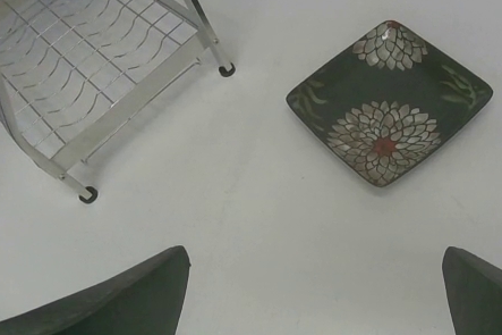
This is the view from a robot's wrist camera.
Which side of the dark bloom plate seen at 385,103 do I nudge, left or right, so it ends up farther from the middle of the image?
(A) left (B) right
(A)
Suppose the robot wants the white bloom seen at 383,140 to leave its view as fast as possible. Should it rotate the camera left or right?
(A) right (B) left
(B)
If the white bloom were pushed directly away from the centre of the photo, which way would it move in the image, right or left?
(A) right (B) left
(A)
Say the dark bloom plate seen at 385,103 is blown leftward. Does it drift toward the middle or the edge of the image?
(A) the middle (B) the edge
(A)
